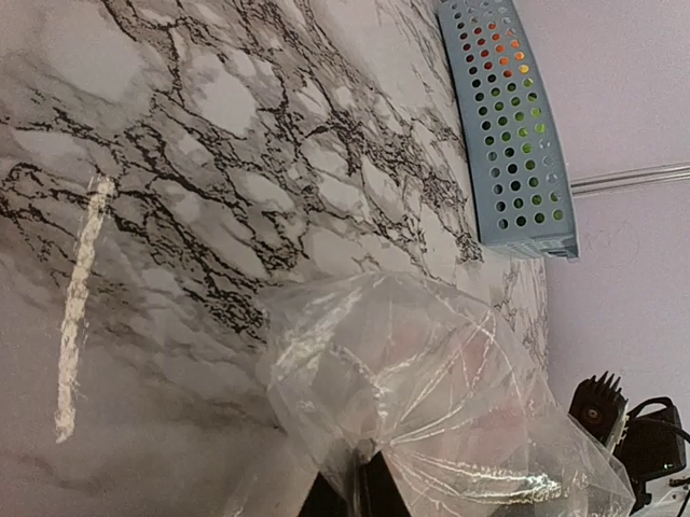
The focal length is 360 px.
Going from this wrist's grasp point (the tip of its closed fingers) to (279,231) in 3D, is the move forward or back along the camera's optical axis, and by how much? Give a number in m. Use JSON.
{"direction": "forward", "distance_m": 0.020}

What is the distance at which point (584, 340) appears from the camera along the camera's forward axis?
69.7 cm

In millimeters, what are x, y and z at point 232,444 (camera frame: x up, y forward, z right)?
(-49, 87, -33)

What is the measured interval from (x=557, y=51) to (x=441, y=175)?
0.80 m

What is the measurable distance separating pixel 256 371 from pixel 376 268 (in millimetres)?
76

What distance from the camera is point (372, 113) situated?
17.2 cm

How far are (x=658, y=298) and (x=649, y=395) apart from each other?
0.22 metres

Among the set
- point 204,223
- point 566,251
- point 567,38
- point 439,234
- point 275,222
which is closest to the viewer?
point 204,223

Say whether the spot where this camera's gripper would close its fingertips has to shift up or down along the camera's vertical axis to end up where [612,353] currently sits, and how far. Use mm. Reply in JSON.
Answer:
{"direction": "down", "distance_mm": 144}

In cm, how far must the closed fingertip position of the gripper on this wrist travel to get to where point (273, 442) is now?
2.5

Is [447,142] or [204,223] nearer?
[204,223]

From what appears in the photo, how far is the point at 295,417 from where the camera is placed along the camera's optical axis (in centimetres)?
10.4

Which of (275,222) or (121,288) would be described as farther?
(275,222)

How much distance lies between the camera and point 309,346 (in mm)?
115

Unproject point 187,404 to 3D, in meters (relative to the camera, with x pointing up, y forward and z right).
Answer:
(-0.034, 0.079, -0.041)

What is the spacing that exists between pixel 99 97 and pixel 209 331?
0.07m

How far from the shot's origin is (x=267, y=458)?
9.6 centimetres

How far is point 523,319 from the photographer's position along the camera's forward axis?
44.7cm

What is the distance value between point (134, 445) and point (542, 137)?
0.31m

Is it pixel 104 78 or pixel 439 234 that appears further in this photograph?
pixel 439 234

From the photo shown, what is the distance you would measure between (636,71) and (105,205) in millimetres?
1006

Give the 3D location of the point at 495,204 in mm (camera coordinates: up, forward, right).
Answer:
(51, 282, 118)

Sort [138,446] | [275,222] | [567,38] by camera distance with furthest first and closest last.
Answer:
[567,38]
[275,222]
[138,446]

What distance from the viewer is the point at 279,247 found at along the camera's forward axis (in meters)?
0.11

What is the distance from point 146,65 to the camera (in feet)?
0.25

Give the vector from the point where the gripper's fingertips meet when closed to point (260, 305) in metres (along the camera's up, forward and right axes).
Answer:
(0.042, 0.010, -0.028)

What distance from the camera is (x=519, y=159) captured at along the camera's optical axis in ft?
0.88
